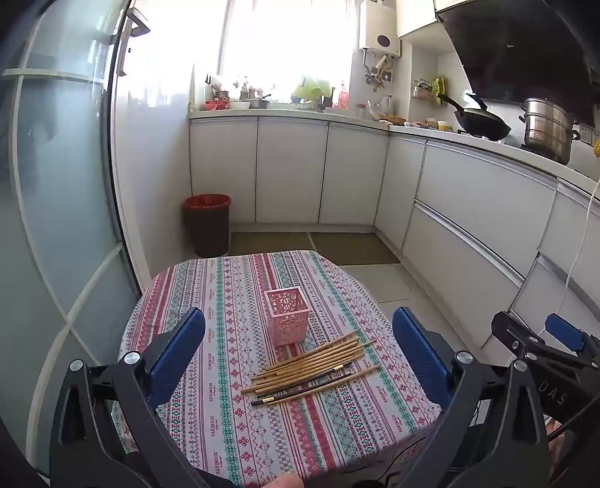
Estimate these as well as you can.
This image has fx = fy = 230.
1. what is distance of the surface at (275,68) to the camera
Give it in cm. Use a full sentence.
Relative to the camera, the surface at (275,68) sits at a depth of 145.9 centimetres.
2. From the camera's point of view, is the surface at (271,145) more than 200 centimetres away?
Nope.
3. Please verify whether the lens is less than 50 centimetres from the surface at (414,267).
Nope.
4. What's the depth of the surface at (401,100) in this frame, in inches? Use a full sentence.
The range from the camera to the surface at (401,100) is 56.3 inches.
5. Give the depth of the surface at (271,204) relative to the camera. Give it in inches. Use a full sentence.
Measured from the camera, the surface at (271,204) is 54.4 inches away.
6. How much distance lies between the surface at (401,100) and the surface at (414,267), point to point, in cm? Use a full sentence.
Between the surface at (401,100) and the surface at (414,267), the distance is 130.4 centimetres.
